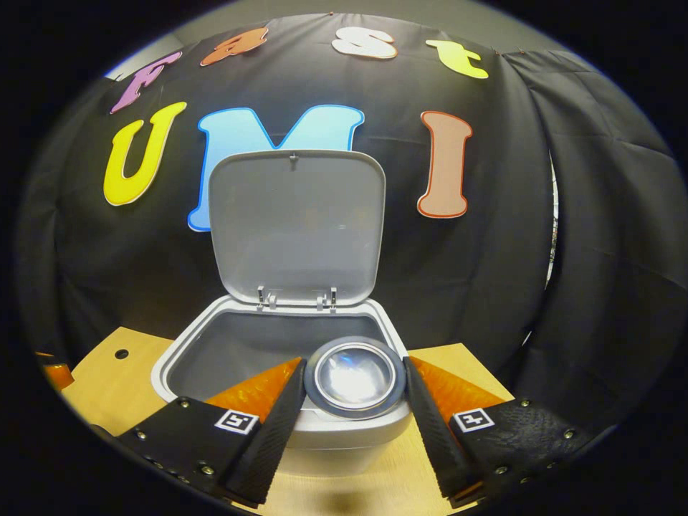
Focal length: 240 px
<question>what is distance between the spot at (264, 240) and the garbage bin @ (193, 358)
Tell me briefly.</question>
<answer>The distance is about 0.162 m.</answer>
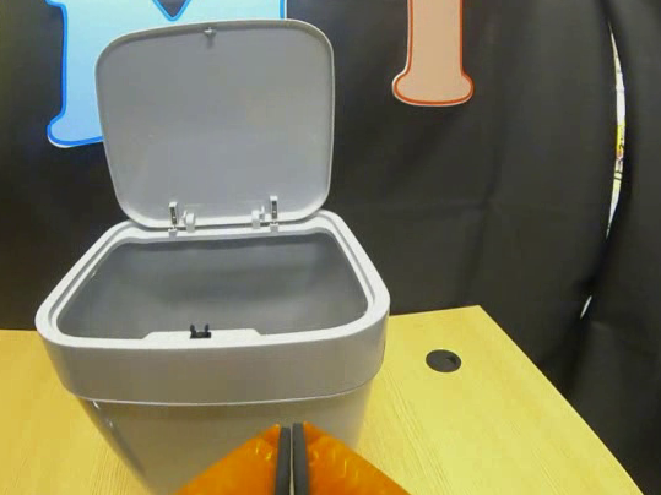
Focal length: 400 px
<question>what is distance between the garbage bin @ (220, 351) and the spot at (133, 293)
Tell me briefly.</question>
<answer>The distance is about 0.197 m.</answer>
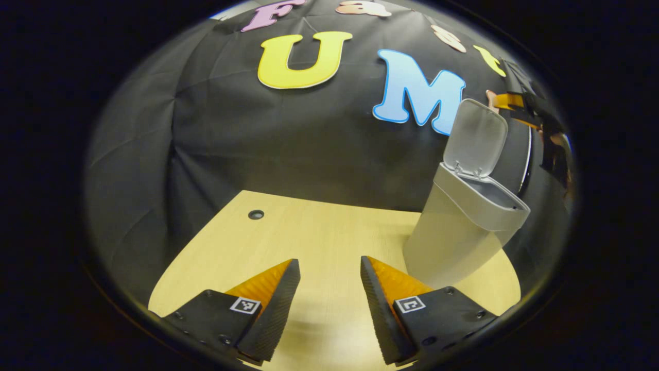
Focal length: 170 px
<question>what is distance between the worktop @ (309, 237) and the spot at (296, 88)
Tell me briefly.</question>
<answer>The distance is about 0.544 m.</answer>
